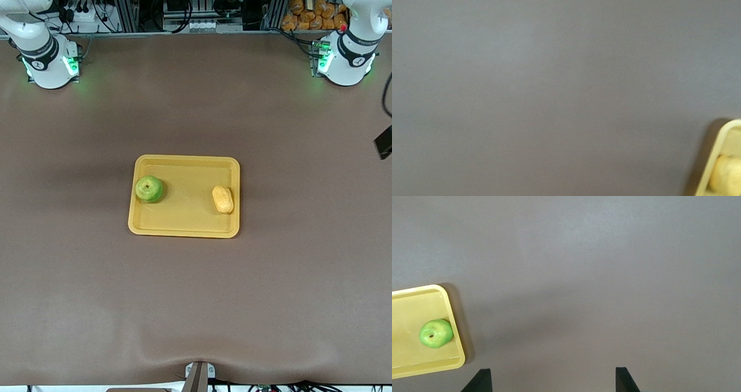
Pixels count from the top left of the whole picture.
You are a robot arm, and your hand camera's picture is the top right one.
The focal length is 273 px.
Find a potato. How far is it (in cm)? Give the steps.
Pixel: (728, 176)
Edge pixels: (722, 195), (735, 157)
Size in pixels = sqrt((735 - 722)^2 + (195 - 157)^2) = 40 px
Physical size: about 8.4 cm
Depth = focal length * physical size / size in pixels = 273 * 8.4 / 40 = 57.3 cm
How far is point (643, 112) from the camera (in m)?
0.576
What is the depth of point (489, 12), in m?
0.574
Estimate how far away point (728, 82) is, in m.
0.546
